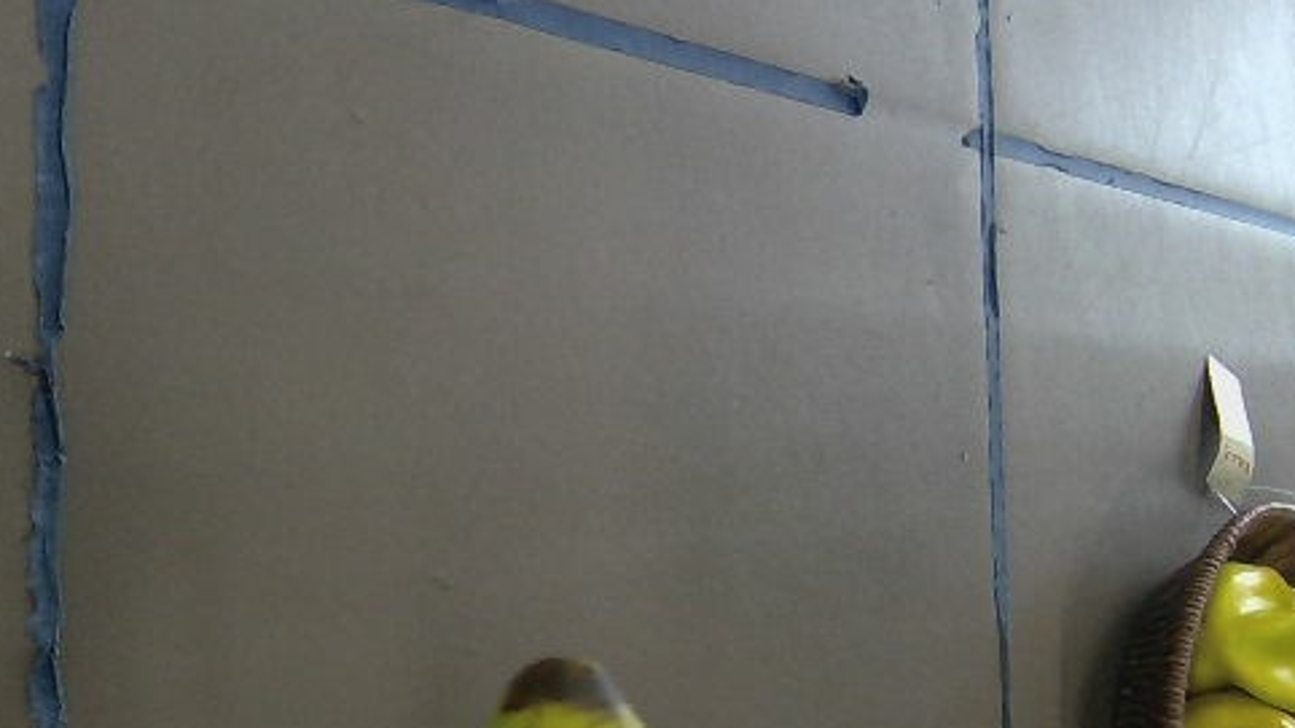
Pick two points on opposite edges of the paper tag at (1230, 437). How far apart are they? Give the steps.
Actual size ≈ 7.1 cm
Endpoints: (1230, 369), (1230, 501)
Apparent size = 501 - 369 = 132 px
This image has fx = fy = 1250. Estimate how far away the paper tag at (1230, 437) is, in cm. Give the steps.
Distance = focal length × actual size / apparent size = 1250 × 7.1 / 132 = 67.2 cm
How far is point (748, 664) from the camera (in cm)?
41.8
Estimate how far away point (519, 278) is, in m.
0.362
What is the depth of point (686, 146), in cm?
41.1
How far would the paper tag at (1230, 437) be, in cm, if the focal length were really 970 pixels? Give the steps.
Distance = focal length × actual size / apparent size = 970 × 7.1 / 132 = 52.2 cm
